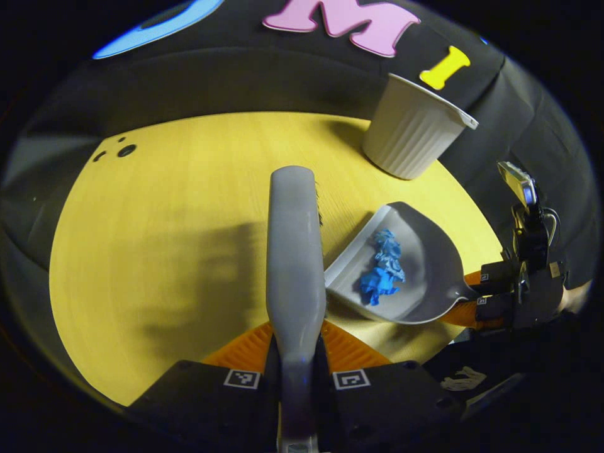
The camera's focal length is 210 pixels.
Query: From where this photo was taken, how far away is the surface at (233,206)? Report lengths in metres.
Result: 0.265 metres
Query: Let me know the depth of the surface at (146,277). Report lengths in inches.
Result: 7.0 inches
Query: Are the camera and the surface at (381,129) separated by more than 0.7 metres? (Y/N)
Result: N
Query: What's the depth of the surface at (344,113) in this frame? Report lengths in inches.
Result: 20.5 inches
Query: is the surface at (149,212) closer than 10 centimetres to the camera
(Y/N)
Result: N
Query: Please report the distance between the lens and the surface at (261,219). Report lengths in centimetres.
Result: 26.3 centimetres
